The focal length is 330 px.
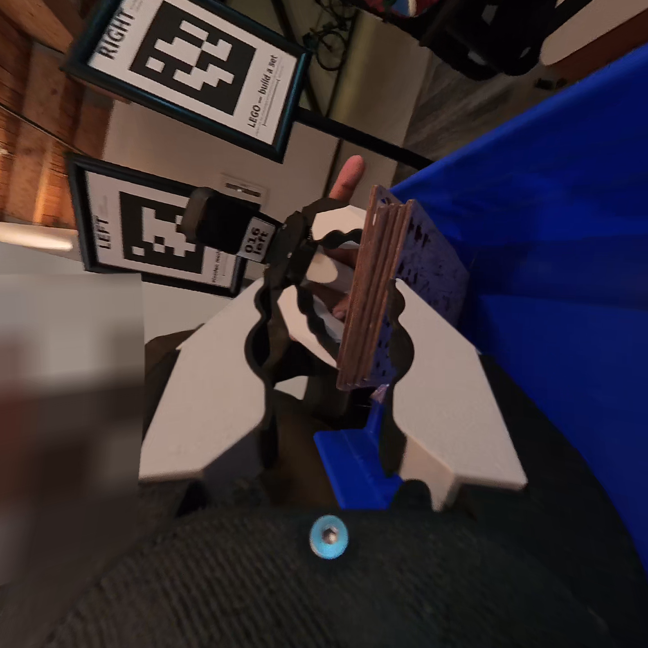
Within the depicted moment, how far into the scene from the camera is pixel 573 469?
6.3 centimetres

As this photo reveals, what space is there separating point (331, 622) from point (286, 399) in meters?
0.502

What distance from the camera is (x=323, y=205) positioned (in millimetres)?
261

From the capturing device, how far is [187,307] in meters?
2.992

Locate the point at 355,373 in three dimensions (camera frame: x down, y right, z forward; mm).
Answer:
(26, 17, 176)

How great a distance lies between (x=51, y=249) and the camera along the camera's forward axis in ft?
8.108

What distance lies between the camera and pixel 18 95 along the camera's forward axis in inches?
127.25

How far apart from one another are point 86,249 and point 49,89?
14.044ft

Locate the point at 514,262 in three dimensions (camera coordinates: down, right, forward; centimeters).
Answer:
(-4.6, 14.0, 23.5)

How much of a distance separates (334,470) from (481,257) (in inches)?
7.95

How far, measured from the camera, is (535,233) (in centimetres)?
20.5

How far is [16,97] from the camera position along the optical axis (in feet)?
10.585

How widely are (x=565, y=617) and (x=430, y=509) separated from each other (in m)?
0.020

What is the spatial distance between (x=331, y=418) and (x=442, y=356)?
410mm

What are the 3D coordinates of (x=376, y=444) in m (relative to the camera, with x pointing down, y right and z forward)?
(0.100, 0.045, 0.281)

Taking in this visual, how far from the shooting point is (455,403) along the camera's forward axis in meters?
0.076

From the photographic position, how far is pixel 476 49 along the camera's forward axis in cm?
62.6
